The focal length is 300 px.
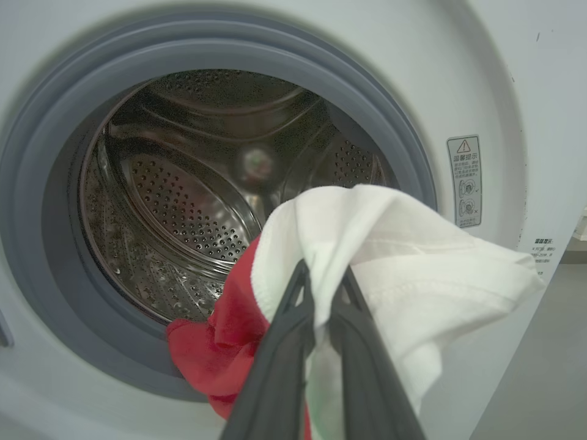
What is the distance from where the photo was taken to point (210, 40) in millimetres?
176

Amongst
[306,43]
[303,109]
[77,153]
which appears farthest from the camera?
[303,109]

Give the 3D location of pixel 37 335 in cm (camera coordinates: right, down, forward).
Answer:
(-20.2, 9.2, 25.0)

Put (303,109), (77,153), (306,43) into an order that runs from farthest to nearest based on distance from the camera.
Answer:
(303,109)
(77,153)
(306,43)

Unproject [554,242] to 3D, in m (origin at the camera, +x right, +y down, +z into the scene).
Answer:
(0.232, 0.020, 0.233)

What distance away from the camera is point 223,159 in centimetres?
55.9

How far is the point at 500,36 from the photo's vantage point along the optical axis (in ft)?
0.56

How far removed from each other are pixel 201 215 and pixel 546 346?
97.6 cm

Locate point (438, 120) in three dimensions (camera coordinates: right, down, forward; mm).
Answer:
(103, -72, 204)

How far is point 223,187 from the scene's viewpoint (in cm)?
58.2

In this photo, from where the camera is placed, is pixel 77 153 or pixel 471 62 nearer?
pixel 471 62

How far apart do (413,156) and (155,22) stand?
0.18 meters

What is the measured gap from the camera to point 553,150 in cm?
20.0

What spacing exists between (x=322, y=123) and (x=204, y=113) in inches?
7.76

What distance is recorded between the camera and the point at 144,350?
29.1 centimetres

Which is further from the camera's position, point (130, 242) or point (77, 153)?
point (130, 242)

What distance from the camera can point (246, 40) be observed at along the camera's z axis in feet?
0.59

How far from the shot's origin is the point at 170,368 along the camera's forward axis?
0.957 feet

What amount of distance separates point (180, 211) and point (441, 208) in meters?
0.50

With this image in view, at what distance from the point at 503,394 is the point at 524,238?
0.61 meters

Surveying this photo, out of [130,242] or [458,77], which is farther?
[130,242]

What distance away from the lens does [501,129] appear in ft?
0.67

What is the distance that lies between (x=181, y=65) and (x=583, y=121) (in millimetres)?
277
